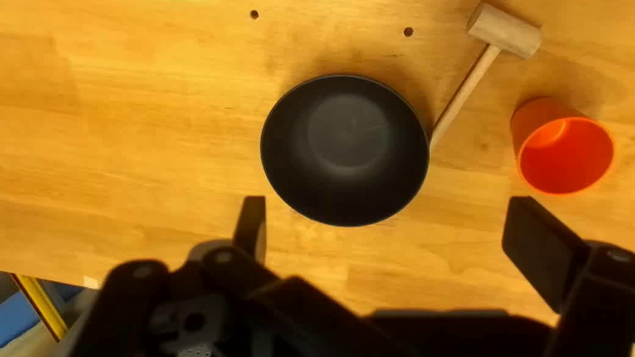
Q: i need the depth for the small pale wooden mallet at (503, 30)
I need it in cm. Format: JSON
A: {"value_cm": 40.3}
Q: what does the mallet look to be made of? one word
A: Wood
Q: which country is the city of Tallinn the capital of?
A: Tallinn is the capital of Estonia.
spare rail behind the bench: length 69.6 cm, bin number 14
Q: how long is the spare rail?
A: The spare rail is 69.6 cm long.
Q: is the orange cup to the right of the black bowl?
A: Yes, the orange cup is to the right of the black bowl.
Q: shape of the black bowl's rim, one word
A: Round
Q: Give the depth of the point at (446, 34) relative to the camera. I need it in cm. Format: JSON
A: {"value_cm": 44.0}
